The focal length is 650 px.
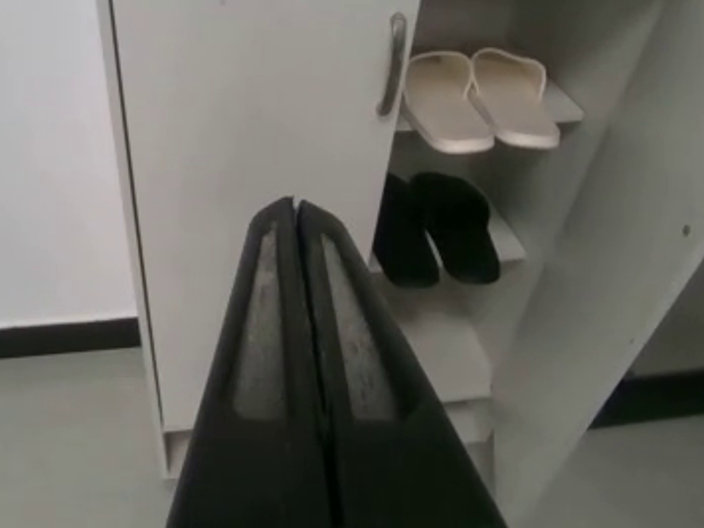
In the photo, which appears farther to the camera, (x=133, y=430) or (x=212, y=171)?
(x=133, y=430)

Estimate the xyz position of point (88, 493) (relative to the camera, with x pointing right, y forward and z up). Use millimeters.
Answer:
(-436, 1021, -381)

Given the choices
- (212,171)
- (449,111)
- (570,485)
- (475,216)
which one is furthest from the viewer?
(570,485)

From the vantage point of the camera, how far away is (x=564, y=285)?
919mm

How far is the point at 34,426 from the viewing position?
1.078 meters

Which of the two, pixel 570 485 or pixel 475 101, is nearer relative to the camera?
pixel 475 101

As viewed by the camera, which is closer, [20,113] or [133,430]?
[20,113]

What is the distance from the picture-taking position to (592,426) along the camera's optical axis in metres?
1.246

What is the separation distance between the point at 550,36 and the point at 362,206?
376 millimetres

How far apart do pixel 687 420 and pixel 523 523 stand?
425mm

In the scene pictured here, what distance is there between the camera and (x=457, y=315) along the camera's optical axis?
1207 mm

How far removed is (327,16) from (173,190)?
226 mm

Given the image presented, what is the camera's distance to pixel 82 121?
0.888 metres

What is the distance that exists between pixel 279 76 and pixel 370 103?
101 mm

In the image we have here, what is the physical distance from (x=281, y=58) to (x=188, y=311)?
1.109ft

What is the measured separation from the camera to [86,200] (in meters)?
0.981

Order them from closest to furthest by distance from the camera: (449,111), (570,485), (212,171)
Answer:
(212,171), (449,111), (570,485)

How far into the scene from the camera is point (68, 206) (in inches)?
38.49

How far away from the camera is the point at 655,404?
1282 mm

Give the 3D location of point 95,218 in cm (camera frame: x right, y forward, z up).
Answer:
(-42.1, 101.0, 7.5)

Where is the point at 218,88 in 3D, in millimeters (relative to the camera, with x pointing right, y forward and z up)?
(-124, 581, 163)

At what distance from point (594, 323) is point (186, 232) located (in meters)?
0.521

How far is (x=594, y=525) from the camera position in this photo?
115.6cm
